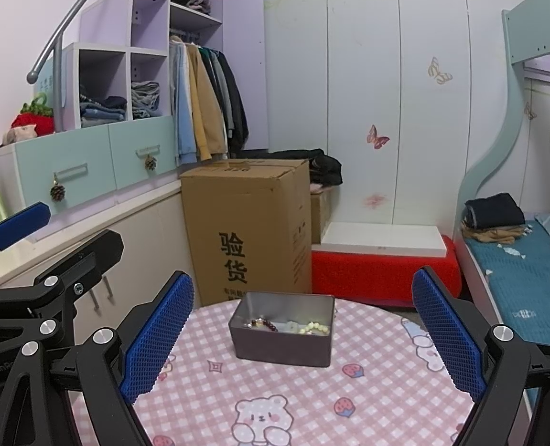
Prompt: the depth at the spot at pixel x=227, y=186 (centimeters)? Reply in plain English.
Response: From the viewpoint of this photo, the spot at pixel x=227, y=186 is 105.6 cm away.

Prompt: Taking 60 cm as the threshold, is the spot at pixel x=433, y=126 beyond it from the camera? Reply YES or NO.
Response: YES

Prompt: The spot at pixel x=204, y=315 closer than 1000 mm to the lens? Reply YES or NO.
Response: YES

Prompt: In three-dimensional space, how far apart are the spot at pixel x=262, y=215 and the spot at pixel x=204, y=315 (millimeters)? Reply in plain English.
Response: The distance separating the spot at pixel x=262, y=215 and the spot at pixel x=204, y=315 is roughly 571 mm.

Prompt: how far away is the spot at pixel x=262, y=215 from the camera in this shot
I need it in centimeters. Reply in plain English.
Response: From the lens, the spot at pixel x=262, y=215 is about 105.2 cm away.

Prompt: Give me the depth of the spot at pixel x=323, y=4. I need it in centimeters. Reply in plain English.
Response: Looking through the camera, the spot at pixel x=323, y=4 is about 130.2 cm away.

